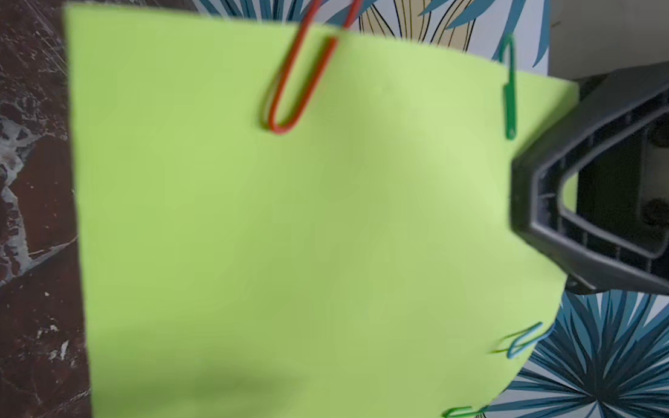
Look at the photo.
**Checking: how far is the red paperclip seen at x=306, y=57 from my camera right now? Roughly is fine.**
60 mm

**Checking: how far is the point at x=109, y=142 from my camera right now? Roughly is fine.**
47 mm

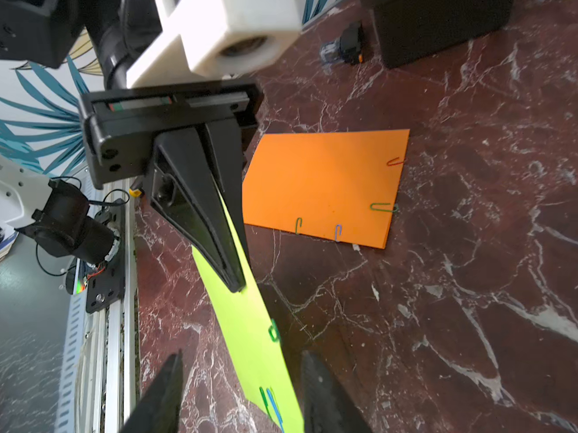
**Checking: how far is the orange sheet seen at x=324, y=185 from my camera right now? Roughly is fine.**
390 mm

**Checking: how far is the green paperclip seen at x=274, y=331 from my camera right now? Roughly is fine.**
141 mm

